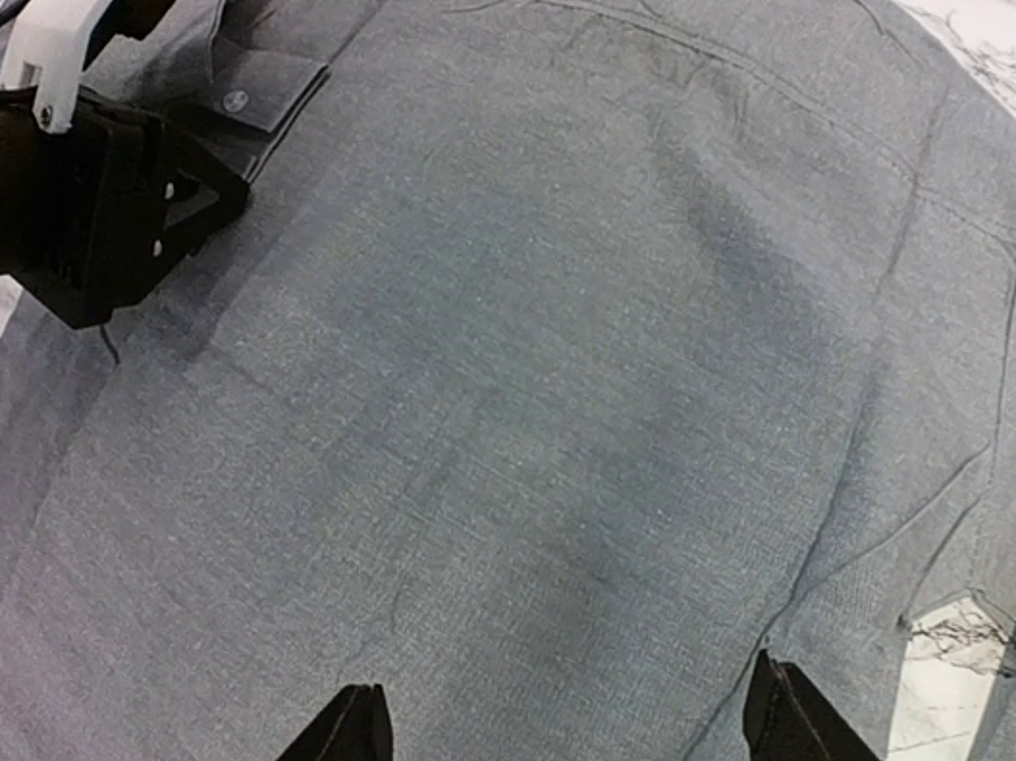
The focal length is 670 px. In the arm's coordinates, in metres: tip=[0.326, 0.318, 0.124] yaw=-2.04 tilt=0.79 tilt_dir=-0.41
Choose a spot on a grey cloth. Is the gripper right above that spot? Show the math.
Grey cloth: at (648, 330)
Going straight down, the gripper lands at: (572, 661)
Error right in the image ~ 0.029 m
Error up in the image ~ 0.109 m
Image right, in the arm's axes = (cos(yaw), sin(yaw)) = (cos(-2.04), sin(-2.04)) = (-0.452, -0.892)
Image up, in the arm's axes = (-sin(yaw), cos(yaw)) = (0.892, -0.452)
Move = error right * image right + error up * image up = 0.029 * (-0.452, -0.892) + 0.109 * (0.892, -0.452) = (0.084, -0.075) m
New position = tip + move = (0.326, 0.318) + (0.084, -0.075) = (0.410, 0.243) m
Distance to move = sqrt(0.084**2 + (-0.075)**2) = 0.113 m
Lined up (within 0.02 m)? 0.113 >= 0.02, so no
